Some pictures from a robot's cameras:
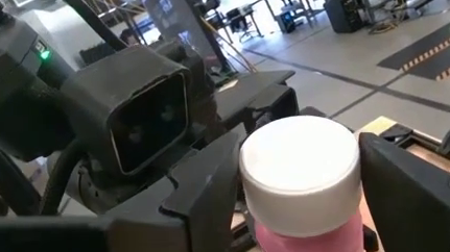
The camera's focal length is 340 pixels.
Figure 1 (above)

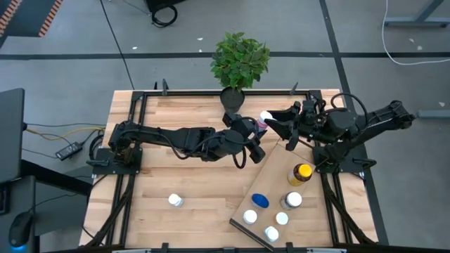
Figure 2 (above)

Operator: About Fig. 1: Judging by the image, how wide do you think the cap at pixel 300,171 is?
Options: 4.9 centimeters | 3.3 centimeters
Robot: 3.3 centimeters
